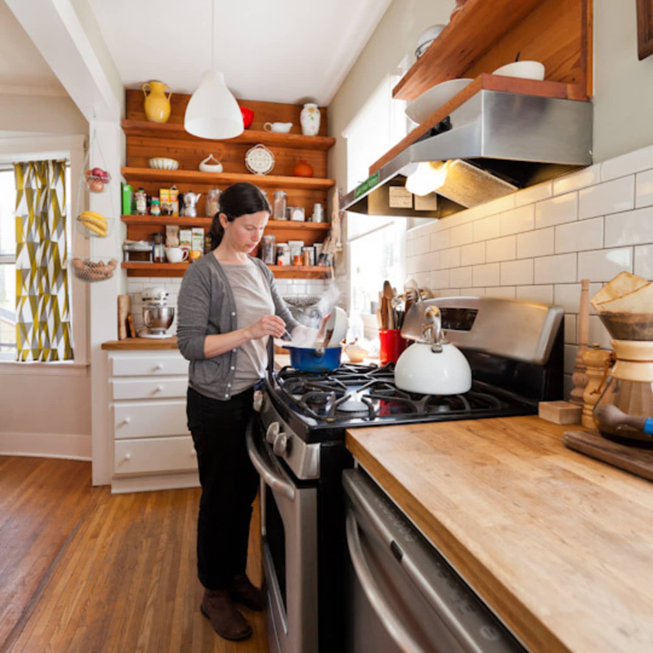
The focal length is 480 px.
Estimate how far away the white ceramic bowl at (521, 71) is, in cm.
120.3
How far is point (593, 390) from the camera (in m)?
1.028
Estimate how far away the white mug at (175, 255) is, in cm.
332.8
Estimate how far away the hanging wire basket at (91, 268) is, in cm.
293.8
